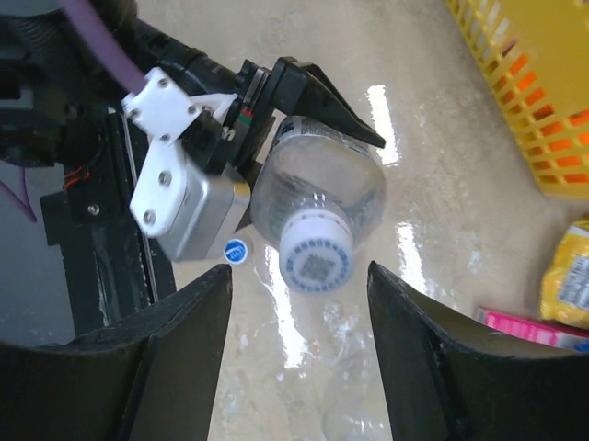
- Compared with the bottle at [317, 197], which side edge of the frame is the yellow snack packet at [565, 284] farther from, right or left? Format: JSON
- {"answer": "left"}
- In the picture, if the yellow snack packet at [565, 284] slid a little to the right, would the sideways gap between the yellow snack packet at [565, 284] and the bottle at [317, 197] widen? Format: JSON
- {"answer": "yes"}
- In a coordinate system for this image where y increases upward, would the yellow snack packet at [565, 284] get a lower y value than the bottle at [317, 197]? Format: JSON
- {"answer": "yes"}
